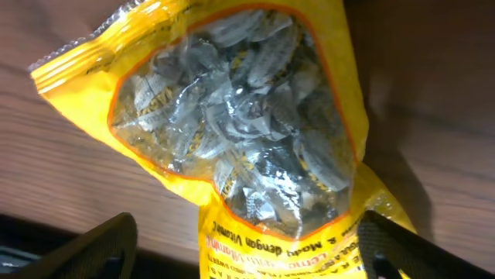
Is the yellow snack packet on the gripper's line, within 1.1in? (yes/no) no
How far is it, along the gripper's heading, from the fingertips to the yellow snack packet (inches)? 0.3in
